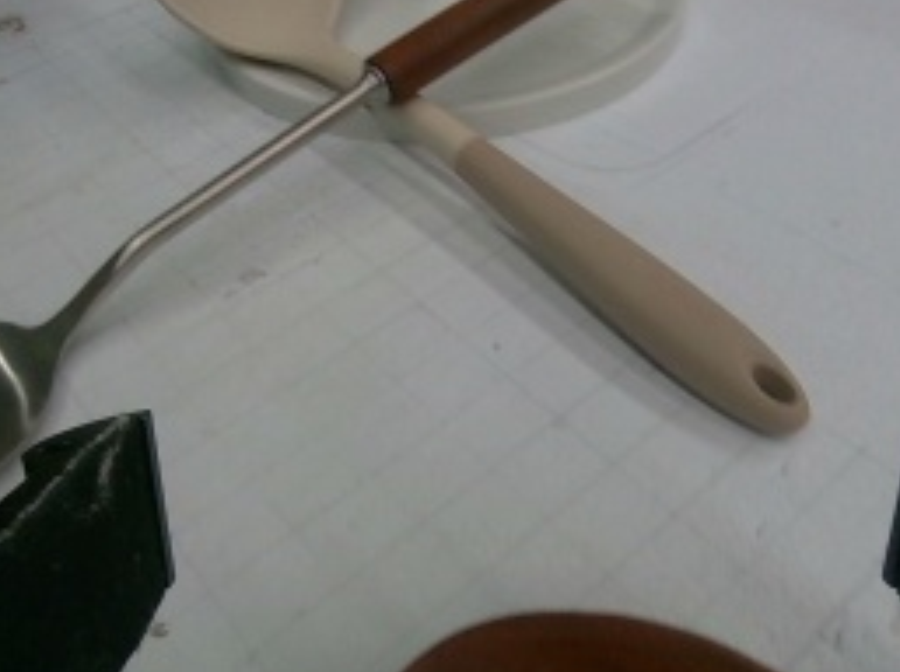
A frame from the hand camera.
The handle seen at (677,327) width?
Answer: Looks like 2.1 centimetres.
